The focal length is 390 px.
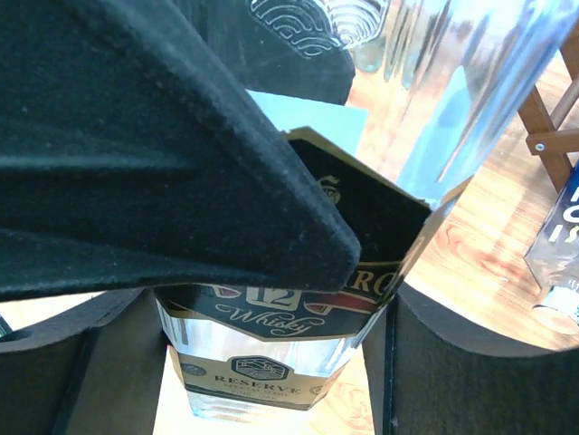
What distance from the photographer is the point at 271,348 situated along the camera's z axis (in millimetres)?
109

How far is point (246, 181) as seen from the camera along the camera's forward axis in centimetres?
5.1

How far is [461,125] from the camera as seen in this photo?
65 millimetres

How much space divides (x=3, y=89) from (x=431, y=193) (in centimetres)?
6.5

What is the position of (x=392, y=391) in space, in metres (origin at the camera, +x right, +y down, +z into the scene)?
(0.025, 0.042, 0.094)

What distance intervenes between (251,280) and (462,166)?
0.04 meters

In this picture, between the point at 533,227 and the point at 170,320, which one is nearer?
the point at 170,320

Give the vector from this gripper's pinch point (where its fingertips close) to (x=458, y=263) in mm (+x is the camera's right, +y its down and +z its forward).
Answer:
(181, 28, 251)

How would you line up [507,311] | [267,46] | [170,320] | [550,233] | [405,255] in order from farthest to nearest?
[507,311], [550,233], [170,320], [405,255], [267,46]

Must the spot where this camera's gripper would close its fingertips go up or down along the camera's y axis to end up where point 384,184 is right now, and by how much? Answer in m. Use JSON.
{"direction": "up", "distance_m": 0.025}

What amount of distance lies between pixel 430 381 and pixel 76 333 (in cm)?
6.8

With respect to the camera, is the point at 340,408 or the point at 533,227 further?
the point at 533,227

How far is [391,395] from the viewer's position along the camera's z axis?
0.10 metres

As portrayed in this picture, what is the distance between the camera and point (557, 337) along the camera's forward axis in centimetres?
35.9

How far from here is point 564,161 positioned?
36.5 cm

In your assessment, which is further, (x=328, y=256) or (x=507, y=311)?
(x=507, y=311)

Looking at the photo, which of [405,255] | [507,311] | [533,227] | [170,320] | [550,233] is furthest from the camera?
[533,227]

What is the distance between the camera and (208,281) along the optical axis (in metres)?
0.06

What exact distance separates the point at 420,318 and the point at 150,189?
64 millimetres

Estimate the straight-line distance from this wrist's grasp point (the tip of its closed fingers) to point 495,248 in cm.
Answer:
34.0

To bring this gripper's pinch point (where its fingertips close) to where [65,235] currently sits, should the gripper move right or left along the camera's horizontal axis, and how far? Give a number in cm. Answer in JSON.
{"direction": "left", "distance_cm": 2.4}

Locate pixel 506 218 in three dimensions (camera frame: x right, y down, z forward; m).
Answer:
(0.235, 0.001, 0.423)

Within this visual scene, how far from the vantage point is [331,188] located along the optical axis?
0.226 ft

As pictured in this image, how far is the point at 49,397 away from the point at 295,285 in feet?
0.14

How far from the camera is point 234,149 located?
0.157ft

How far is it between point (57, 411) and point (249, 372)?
6.4 cm

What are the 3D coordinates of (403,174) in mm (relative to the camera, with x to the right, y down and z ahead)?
(20, -8, 69)
